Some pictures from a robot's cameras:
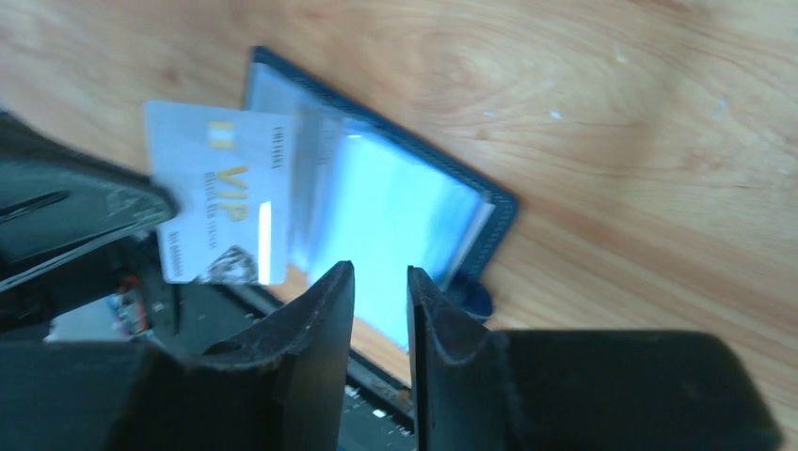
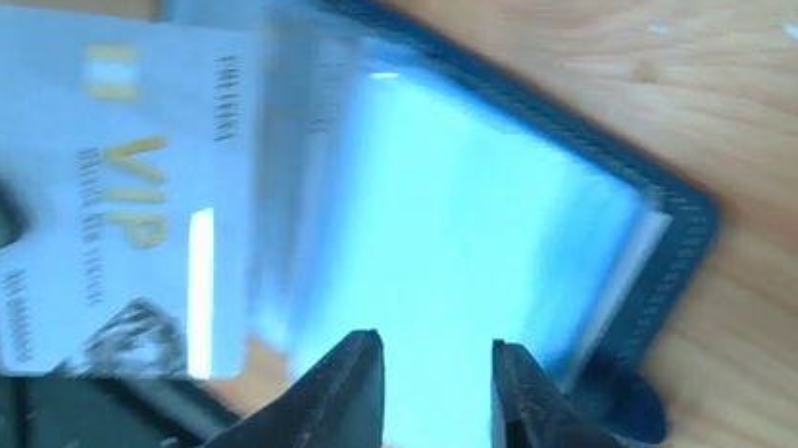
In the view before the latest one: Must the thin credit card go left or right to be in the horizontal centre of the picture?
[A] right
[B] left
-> A
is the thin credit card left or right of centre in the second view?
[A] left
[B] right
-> A
